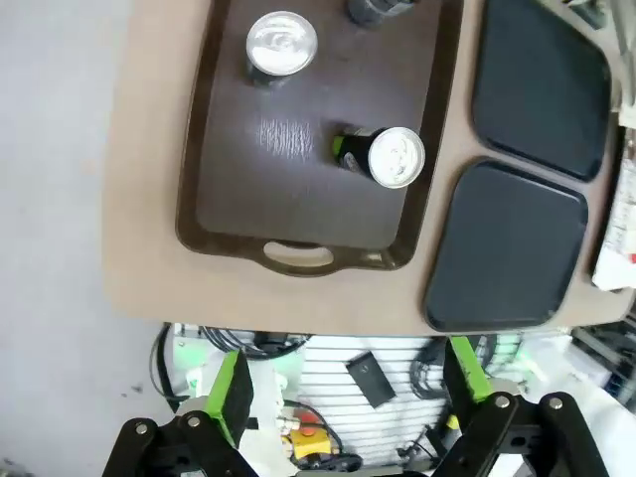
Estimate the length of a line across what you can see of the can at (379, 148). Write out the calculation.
Physical size ~ 4.5 cm
Edge pixels: (379, 129), (379, 183)
Size in the image = 183 - 129 = 54 px
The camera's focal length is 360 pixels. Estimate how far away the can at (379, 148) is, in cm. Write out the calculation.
Depth = focal length * physical size / size in the image = 360 * 4.5 / 54 = 30.0 cm
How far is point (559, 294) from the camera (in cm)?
57.2
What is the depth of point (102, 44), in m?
0.298
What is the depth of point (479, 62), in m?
0.400
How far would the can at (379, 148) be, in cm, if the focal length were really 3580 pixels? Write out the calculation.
Depth = focal length * physical size / size in the image = 3580 * 4.5 / 54 = 298.3 cm
